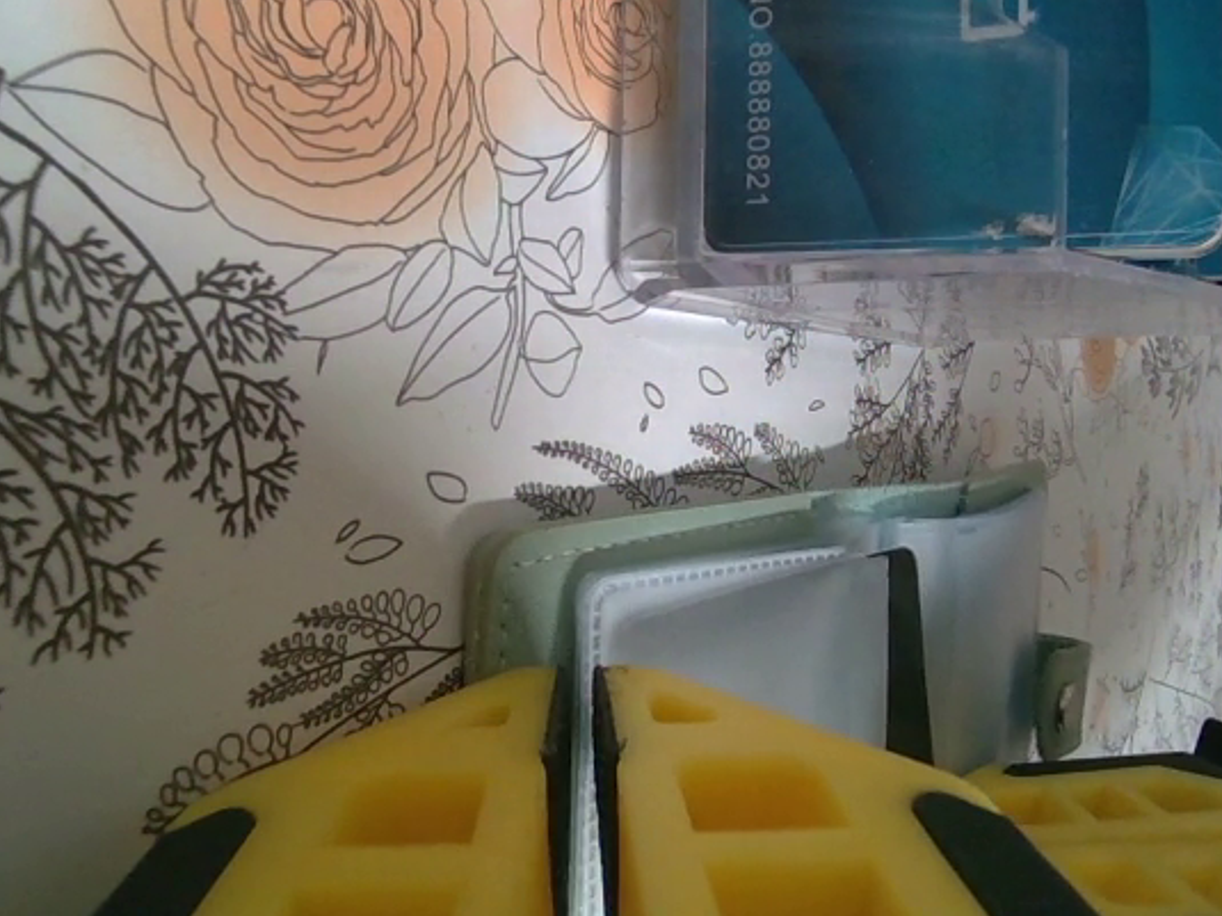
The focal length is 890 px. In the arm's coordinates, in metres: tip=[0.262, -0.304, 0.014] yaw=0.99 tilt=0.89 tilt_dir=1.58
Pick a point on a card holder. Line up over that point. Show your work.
Card holder: pixel (515, 592)
Where the gripper would land: (525, 685)
Error right in the picture ~ -0.003 m
Error up in the picture ~ 0.011 m
Picture right, in the arm's axes = (cos(yaw), sin(yaw)) = (cos(0.99), sin(0.99)) = (0.549, 0.836)
Picture up, in the arm's axes = (-sin(yaw), cos(yaw)) = (-0.836, 0.549)
Move = error right * picture right + error up * picture up = -0.003 * (0.549, 0.836) + 0.011 * (-0.836, 0.549) = (-0.011, 0.004) m
Target = tip + move = (0.262, -0.304) + (-0.011, 0.004) = (0.251, -0.300) m
Distance to move = sqrt((-0.011)**2 + 0.004**2) = 0.012 m
Lined up before moving (within 0.02 m)? 0.012 < 0.02, so yes
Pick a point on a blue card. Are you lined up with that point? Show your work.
Blue card: pixel (923, 33)
Where the gripper would land: (525, 685)
Error right in the picture ~ 0.031 m
Error up in the picture ~ 0.072 m
Picture right, in the arm's axes = (cos(yaw), sin(yaw)) = (cos(0.99), sin(0.99)) = (0.549, 0.836)
Picture up, in the arm's axes = (-sin(yaw), cos(yaw)) = (-0.836, 0.549)
Move = error right * picture right + error up * picture up = 0.031 * (0.549, 0.836) + 0.072 * (-0.836, 0.549) = (-0.043, 0.065) m
Target = tip + move = (0.262, -0.304) + (-0.043, 0.065) = (0.219, -0.239) m
Distance to move = sqrt((-0.043)**2 + 0.065**2) = 0.078 m
Lined up (within 0.02 m)? 0.078 >= 0.02, so no
